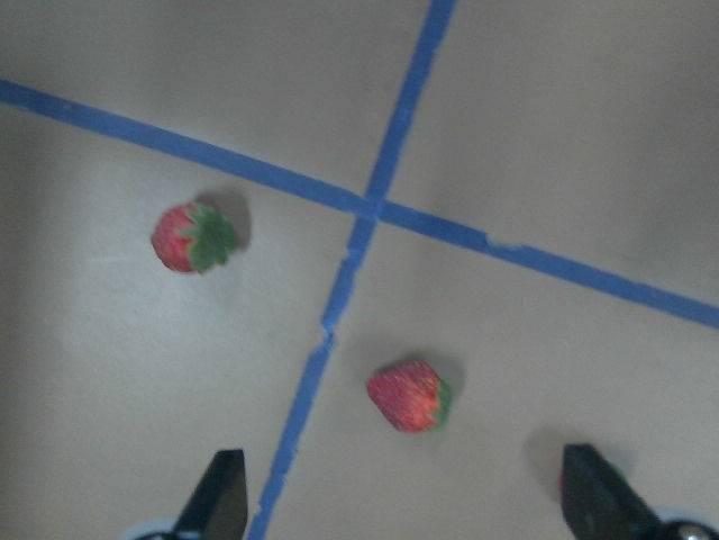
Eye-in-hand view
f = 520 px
Question: In this picture, how far from the camera is the spot at pixel (180, 410)? Don't use digits.
Answer: Twenty-six centimetres.

Question: In this picture, how far from the camera is the spot at pixel (413, 100)? Don't use digits.
Answer: Twenty-two centimetres.

Question: In this picture, how far from the camera is the spot at pixel (424, 96)? Don't use digits.
Answer: Twenty-two centimetres.

Question: In this picture, how far from the camera is the spot at pixel (248, 86)? Don't use digits.
Answer: Twenty-two centimetres.

Question: In this picture, how far from the camera is the spot at pixel (37, 133)? Don't use digits.
Answer: Twenty-three centimetres.

Question: In this picture, how far from the camera is the spot at pixel (381, 309)? Don't use digits.
Answer: Twenty-five centimetres.

